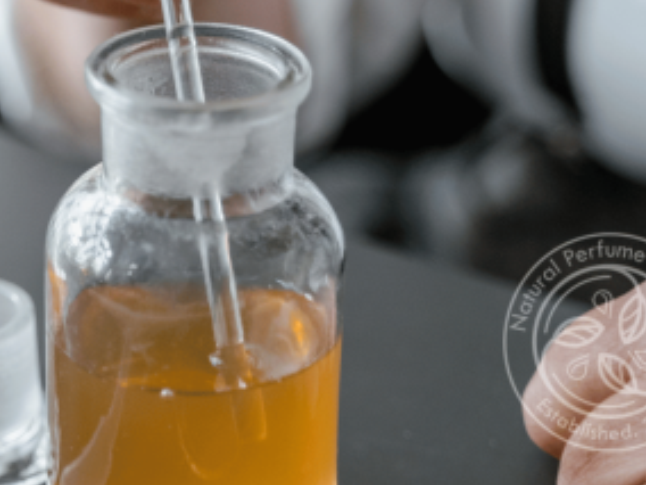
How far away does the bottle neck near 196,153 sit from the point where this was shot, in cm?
46.8
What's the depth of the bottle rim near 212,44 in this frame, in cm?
49.2
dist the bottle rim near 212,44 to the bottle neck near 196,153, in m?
0.035
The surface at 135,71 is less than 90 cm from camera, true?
yep
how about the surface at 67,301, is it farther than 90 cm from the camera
nope
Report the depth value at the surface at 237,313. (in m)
0.484
